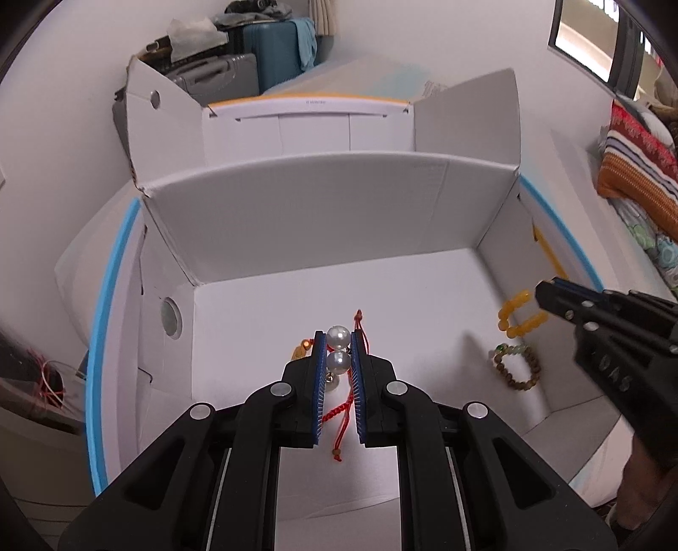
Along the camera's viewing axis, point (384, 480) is 15.2 cm out.
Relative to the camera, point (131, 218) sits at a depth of 12.6 cm.
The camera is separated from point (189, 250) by 19.7 cm.
